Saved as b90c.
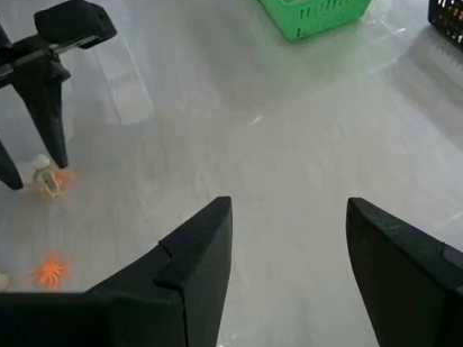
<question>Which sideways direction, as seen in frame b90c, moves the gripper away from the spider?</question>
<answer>right</answer>
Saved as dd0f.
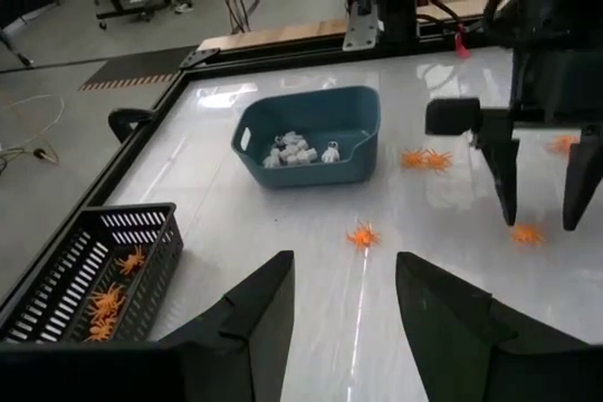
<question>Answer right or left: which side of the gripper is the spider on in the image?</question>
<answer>left</answer>
